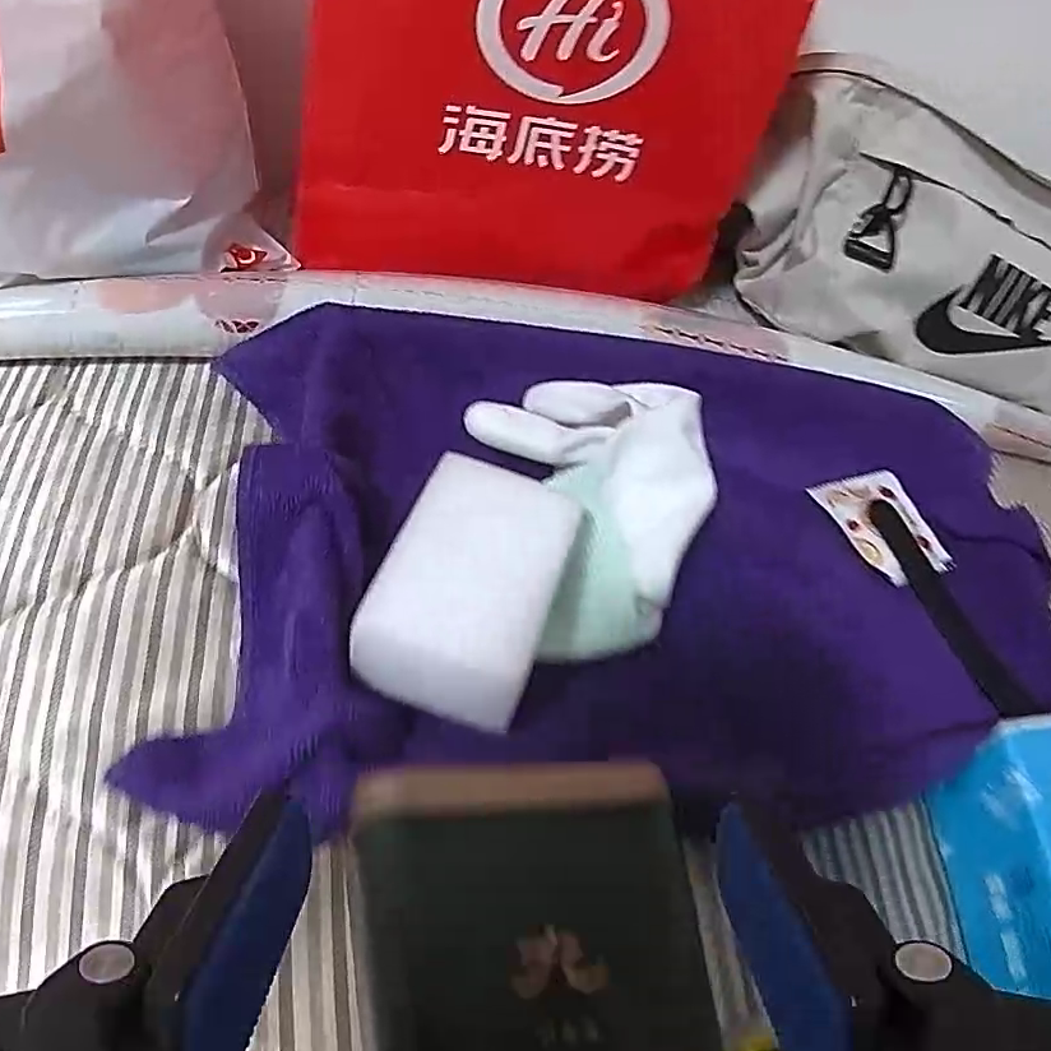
Which object has the greater depth, the white sponge block near (x=452, y=615) or the purple towel near (x=799, y=685)?
=> the purple towel
Could you tell me the width of the white sponge block near (x=452, y=615) in millimetres?
=> around 50 mm
